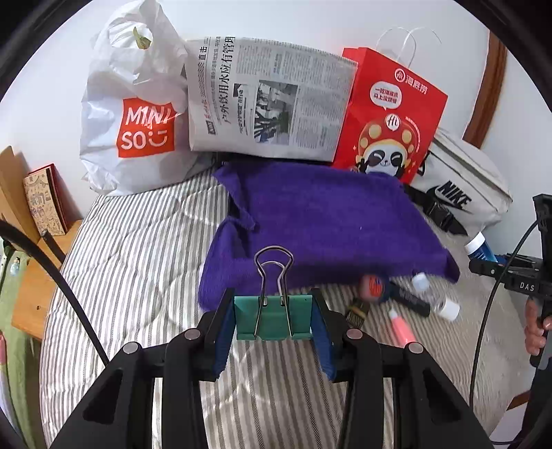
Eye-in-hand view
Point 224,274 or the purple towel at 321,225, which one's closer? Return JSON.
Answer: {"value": "point 224,274"}
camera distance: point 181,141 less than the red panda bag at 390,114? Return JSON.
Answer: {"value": true}
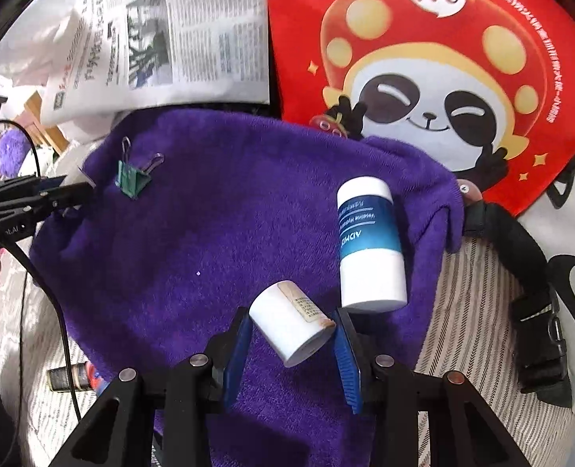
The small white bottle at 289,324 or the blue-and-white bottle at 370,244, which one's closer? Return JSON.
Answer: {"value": "small white bottle"}
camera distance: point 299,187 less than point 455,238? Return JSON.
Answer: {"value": false}
